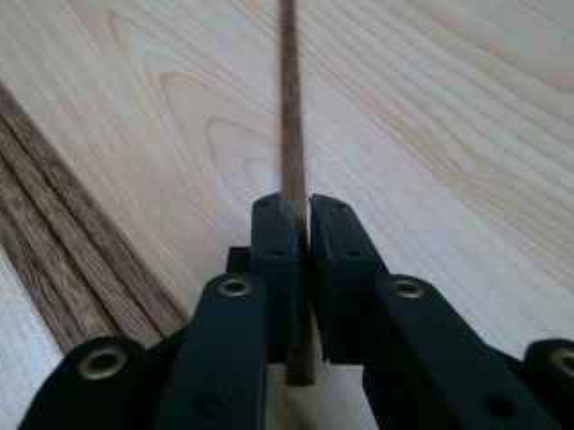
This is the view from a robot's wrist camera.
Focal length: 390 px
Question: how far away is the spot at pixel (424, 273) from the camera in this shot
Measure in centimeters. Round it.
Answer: The spot at pixel (424, 273) sits about 11 cm away.

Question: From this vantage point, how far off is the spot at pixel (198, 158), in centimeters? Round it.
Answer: Somewhere near 13 cm.

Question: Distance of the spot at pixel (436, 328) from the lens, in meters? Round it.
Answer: Approximately 0.06 m.

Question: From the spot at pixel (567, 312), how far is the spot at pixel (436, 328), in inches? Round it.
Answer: Close to 3 in.

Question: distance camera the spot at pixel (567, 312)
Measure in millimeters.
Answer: About 111 mm from the camera.

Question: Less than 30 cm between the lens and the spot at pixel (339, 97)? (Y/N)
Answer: Y.

